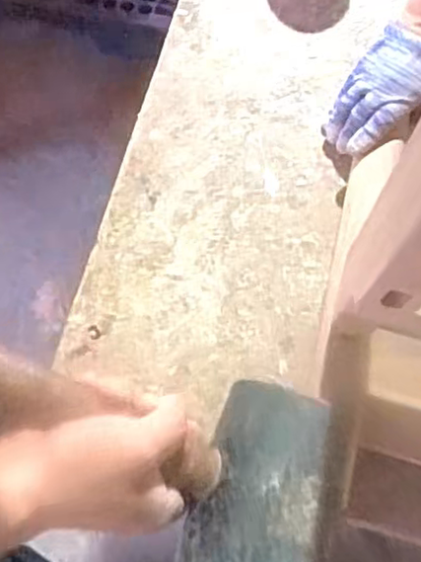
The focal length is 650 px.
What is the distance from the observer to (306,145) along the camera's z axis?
24.73 inches

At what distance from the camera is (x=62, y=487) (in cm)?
38.7

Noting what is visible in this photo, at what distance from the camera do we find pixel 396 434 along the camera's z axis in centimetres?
53.3

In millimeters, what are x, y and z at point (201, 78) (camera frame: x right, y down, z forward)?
(-9, -211, 649)

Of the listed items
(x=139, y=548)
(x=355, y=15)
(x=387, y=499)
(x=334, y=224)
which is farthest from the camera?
(x=139, y=548)

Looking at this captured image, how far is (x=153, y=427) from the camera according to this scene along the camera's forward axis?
16.37 inches

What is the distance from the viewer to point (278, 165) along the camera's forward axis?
625mm

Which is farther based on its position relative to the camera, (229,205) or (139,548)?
(139,548)

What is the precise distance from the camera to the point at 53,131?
4.563 ft

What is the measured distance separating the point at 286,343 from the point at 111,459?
22.6cm

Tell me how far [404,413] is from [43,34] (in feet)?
4.004

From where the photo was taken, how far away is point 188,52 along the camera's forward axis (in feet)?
2.151

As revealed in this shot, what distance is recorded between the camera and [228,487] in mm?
438

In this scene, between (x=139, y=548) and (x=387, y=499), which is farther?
(x=139, y=548)

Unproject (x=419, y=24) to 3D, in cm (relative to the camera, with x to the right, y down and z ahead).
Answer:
(19.2, -23.4, 56.1)

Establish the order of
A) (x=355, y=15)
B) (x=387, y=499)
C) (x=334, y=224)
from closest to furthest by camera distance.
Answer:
(x=387, y=499) < (x=334, y=224) < (x=355, y=15)

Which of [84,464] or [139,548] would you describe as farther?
[139,548]

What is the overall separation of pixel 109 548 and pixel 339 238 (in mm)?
834

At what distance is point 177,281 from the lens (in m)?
0.595

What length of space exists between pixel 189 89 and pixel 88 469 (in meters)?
0.392

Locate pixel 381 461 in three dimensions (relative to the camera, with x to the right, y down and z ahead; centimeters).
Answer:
(13.0, 13.1, 53.8)

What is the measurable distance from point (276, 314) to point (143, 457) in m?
0.221

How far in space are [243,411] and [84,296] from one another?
0.676 ft
